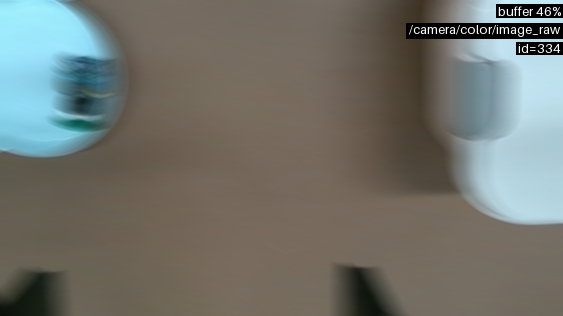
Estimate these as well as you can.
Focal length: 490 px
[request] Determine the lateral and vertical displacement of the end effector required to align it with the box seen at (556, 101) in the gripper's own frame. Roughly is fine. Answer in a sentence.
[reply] Move 11 in to the right and 1 in up.
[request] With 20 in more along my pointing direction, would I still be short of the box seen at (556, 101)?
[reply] No.
